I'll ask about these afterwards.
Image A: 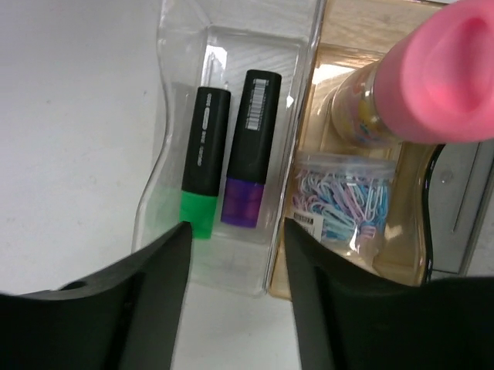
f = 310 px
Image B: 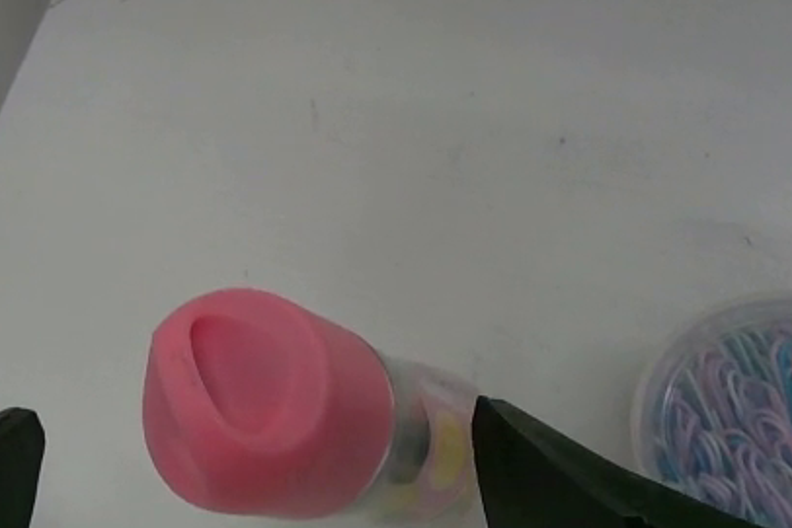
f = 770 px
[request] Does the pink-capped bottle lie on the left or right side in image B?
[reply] Left
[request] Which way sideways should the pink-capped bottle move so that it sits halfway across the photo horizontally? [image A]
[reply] Left
